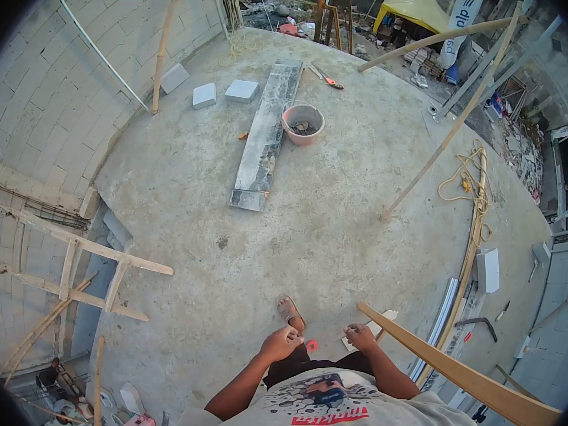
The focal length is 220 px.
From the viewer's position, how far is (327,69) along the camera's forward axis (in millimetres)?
1590

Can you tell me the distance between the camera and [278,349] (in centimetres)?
49.1

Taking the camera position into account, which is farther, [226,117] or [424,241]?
[226,117]

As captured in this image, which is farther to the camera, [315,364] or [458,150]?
[458,150]

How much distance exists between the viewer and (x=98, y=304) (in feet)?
2.954

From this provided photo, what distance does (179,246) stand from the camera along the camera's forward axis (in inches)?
54.57

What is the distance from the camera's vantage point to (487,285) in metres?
0.973

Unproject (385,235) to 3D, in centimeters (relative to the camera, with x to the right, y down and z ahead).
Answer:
(66.9, 15.0, 132.1)

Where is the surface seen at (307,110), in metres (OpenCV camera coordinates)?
(0.152, -0.694, 1.349)

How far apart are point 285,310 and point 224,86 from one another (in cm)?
182.0

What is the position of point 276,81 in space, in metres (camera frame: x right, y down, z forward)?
(-0.070, -1.047, 1.515)

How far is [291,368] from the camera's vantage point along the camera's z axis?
57.7 cm

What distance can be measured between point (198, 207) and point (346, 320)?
124.3 cm

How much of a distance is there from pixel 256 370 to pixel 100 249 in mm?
1057

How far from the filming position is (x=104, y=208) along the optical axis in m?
1.634

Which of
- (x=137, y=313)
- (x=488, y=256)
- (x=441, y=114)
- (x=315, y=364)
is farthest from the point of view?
(x=441, y=114)

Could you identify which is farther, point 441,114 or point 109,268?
point 109,268

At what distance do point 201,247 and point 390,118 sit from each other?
1.718 meters

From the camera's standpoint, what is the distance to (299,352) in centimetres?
68.9

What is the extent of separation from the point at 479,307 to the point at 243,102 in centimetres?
250.2

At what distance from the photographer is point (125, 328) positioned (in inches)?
48.76

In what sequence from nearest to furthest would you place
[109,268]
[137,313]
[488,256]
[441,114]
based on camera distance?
[488,256]
[137,313]
[441,114]
[109,268]

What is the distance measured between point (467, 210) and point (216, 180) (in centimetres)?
196.2
